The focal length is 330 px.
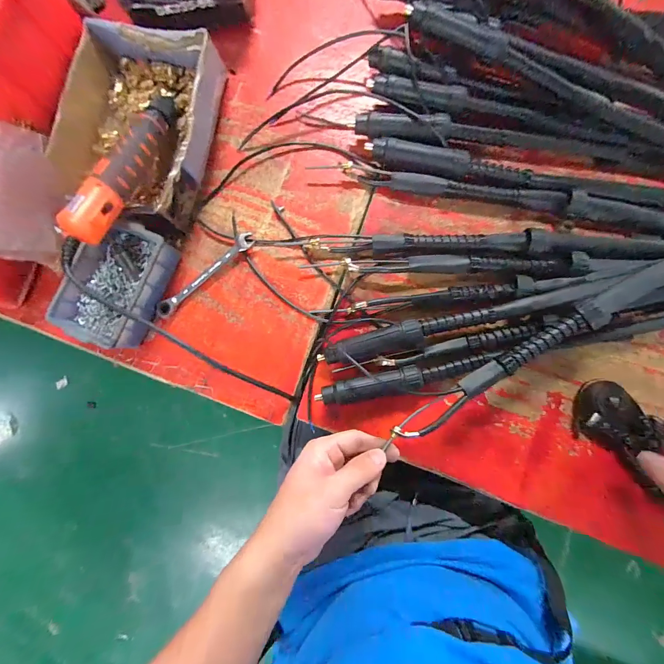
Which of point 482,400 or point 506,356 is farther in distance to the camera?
point 482,400

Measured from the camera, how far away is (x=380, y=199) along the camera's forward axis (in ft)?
1.359

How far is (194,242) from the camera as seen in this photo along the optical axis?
43.8 cm

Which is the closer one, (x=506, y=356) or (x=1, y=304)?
(x=506, y=356)

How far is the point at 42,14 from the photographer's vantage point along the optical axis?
15.04 inches

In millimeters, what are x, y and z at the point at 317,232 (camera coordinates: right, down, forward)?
(-18, -126, 418)

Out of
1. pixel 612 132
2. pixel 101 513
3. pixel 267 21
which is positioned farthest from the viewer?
pixel 101 513

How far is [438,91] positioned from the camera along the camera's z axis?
39.3 centimetres

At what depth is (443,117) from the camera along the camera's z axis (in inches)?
15.24

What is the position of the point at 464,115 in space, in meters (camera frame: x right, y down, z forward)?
(0.157, -0.256, 0.392)

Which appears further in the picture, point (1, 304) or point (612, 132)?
point (1, 304)

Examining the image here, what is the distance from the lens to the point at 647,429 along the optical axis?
339 mm

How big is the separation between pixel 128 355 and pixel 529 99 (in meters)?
0.578

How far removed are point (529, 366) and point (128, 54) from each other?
64.8 centimetres

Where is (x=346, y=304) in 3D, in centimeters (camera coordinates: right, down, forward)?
(1.7, -3.4, 40.2)

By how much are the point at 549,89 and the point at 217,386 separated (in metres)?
0.515

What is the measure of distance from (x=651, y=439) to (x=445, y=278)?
0.870ft

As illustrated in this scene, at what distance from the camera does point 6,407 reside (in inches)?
76.51

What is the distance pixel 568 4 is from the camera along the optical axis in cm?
37.3

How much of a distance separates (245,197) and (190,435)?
1091 millimetres

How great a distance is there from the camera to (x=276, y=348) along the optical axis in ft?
1.343

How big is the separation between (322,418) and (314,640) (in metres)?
0.232

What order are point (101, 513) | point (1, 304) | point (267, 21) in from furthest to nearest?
point (101, 513) → point (267, 21) → point (1, 304)
